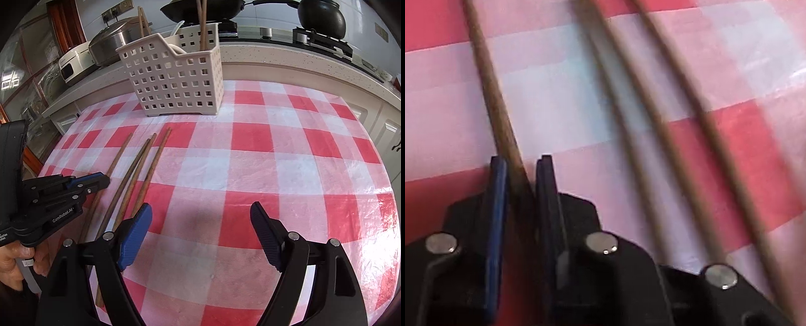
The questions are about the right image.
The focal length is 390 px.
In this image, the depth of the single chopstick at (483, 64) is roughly 14.8 cm.
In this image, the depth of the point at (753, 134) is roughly 16.5 cm.
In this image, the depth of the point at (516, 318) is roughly 11.6 cm.
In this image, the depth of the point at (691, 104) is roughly 16.2 cm.
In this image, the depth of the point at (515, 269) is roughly 12.2 cm.
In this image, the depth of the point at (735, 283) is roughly 7.6 cm.
